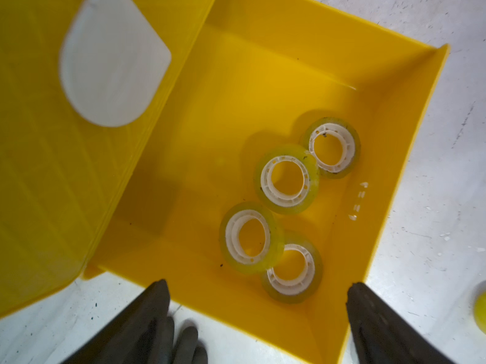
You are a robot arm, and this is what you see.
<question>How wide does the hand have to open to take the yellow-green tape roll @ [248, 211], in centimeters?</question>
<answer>4.7</answer>
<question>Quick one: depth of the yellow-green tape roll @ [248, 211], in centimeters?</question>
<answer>15.5</answer>
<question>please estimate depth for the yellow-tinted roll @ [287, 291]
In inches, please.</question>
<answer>6.2</answer>
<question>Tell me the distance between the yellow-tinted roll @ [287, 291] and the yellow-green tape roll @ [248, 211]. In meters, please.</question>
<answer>0.064</answer>
